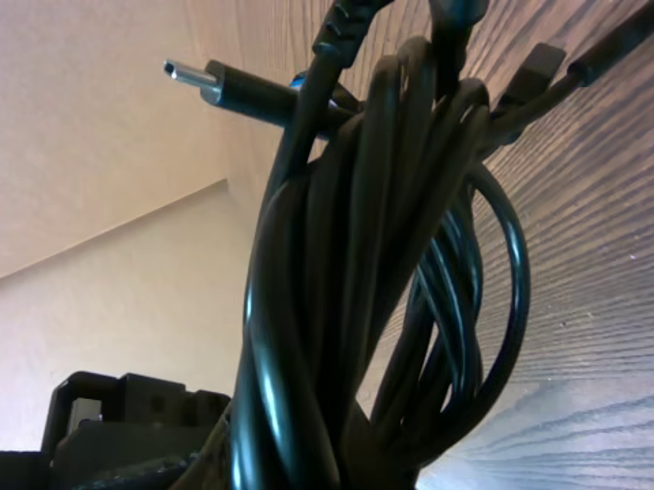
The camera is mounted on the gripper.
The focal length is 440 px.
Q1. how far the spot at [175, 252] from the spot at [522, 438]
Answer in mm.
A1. 832mm

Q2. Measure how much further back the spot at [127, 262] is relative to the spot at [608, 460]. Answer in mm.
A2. 727mm

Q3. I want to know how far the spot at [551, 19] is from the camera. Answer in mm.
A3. 143mm

